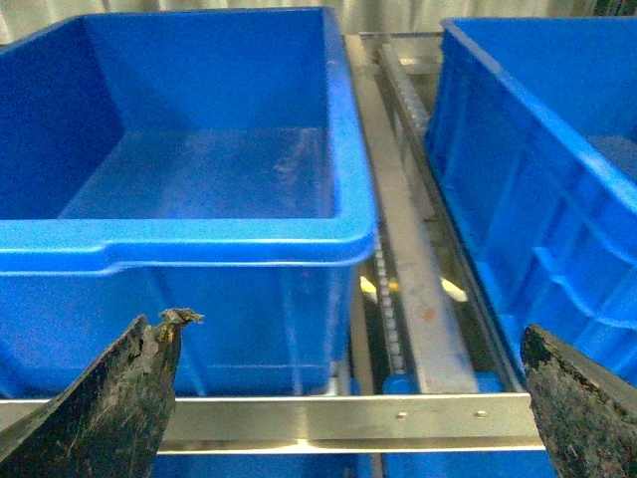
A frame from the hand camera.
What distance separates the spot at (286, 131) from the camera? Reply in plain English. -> Looking through the camera, the spot at (286, 131) is about 63.1 cm away.
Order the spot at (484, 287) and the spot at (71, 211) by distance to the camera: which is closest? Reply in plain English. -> Of the spot at (484, 287) and the spot at (71, 211), the lower depth value goes to the spot at (484, 287).
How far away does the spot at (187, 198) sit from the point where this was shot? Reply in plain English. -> Along the camera's viewing axis, the spot at (187, 198) is 49.9 cm out.
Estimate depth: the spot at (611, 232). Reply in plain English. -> Relative to the camera, the spot at (611, 232) sits at a depth of 21.2 cm.
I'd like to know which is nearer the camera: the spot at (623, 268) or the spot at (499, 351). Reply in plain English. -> When the spot at (623, 268) and the spot at (499, 351) are compared by distance to the camera, the closer is the spot at (623, 268).
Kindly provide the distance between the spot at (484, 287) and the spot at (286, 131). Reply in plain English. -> The 3D distance between the spot at (484, 287) and the spot at (286, 131) comes to 40.2 cm.
